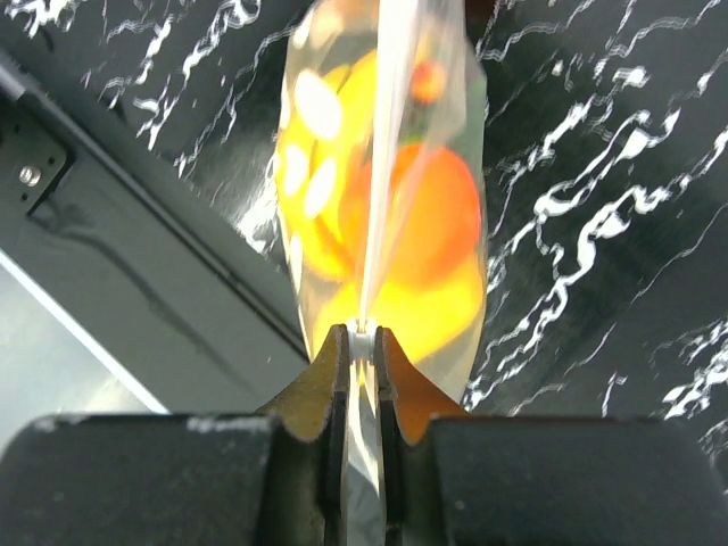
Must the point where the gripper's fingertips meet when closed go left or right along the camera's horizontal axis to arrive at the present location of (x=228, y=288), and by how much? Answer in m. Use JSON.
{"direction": "left", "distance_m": 0.115}

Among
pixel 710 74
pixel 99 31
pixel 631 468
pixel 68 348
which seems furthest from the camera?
pixel 68 348

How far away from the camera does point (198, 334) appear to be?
37.4 cm

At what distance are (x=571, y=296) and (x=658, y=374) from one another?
0.090m

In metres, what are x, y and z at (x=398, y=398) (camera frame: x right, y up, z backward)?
(0.006, -0.023, -0.086)

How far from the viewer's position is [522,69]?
329 millimetres

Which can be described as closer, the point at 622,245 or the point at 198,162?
the point at 622,245

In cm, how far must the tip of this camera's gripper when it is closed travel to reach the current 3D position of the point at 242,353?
24.9

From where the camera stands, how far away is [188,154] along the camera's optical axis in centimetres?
36.4

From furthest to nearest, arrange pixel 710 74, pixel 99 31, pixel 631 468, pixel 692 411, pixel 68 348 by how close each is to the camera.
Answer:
1. pixel 68 348
2. pixel 99 31
3. pixel 692 411
4. pixel 710 74
5. pixel 631 468

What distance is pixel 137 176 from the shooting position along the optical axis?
371 millimetres

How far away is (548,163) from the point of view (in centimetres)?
33.3

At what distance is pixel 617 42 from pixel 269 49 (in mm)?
261

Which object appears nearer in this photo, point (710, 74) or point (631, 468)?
point (631, 468)

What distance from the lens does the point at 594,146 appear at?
0.329m

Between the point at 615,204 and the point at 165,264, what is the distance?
361 millimetres

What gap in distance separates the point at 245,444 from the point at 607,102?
372 millimetres

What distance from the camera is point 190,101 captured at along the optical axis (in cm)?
35.9

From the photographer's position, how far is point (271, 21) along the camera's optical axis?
1.136ft

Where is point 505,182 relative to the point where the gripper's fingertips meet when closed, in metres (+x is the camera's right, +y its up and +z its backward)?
(0.106, 0.092, -0.189)

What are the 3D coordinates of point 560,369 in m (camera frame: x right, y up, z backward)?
(0.150, -0.071, -0.346)

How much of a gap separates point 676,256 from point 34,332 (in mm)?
534

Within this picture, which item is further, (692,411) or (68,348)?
(68,348)

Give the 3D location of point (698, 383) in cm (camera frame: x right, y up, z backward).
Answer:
(25.2, -8.1, -33.6)

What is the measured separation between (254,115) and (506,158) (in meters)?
0.201

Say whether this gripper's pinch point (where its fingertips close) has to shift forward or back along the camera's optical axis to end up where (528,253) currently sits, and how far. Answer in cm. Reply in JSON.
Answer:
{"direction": "forward", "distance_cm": 19.2}

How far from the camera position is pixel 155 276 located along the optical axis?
14.72 inches
